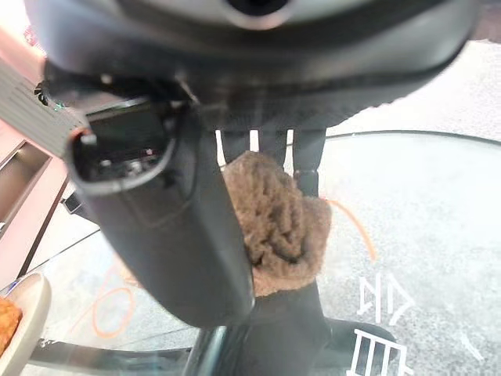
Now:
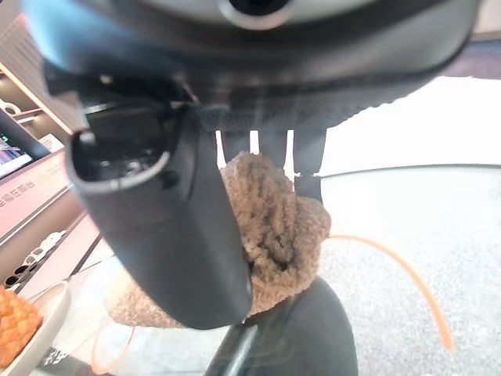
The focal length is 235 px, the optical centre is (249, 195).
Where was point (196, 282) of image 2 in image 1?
on the gripper
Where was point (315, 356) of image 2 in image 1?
hidden
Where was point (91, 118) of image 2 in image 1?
on the gripper
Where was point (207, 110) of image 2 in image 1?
on the gripper
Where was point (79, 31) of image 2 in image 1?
on the gripper
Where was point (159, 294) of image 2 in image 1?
on the gripper
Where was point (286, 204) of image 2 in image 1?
moved
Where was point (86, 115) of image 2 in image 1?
on the gripper
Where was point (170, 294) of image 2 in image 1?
on the gripper
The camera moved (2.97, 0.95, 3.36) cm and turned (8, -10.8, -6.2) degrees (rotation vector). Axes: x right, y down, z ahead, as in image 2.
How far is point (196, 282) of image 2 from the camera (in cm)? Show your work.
Same point in image 1: it moves with the camera, so can't triangulate
Estimated depth: about 7.2 cm
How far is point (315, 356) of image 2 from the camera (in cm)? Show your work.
Same point in image 1: hidden, so can't triangulate
Estimated depth: about 12.8 cm
